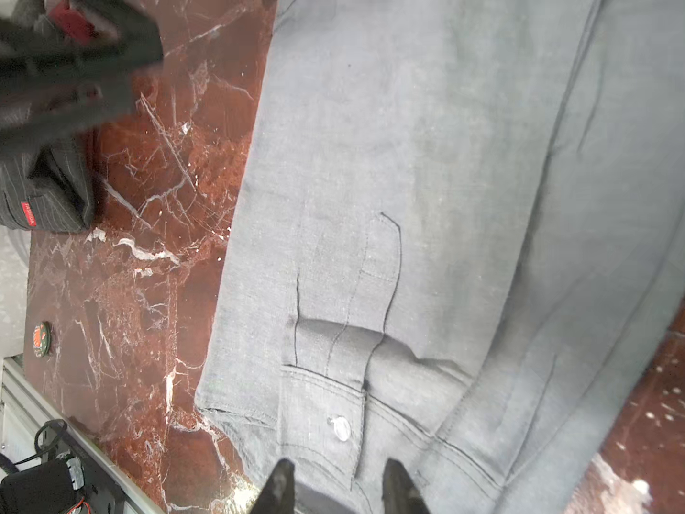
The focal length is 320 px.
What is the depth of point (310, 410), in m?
0.198
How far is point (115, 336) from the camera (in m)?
0.365
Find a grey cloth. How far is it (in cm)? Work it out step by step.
Pixel: (456, 126)
Endpoints: (235, 215), (674, 309)
Apparent size = √((674 − 235)² + (309 − 215)²) = 449 px
Physical size ≈ 24.5 cm
Distance = focal length × physical size / apparent size = 320 × 24.5 / 449 = 17.5 cm
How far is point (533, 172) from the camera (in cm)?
14.0
